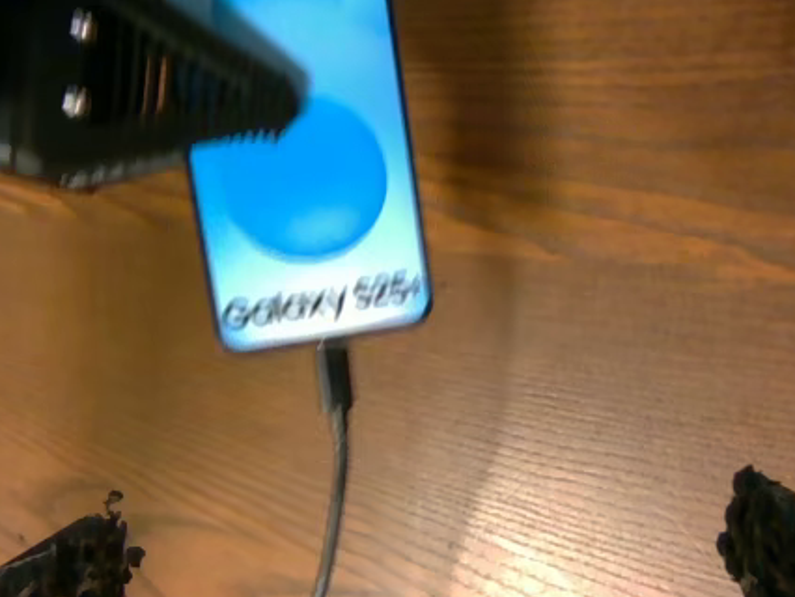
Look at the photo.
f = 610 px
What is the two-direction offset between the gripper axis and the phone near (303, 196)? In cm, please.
Left by 3.2 centimeters; up by 2.8 centimeters
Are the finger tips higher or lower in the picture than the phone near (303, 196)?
Lower
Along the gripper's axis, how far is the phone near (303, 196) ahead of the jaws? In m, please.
0.125 meters
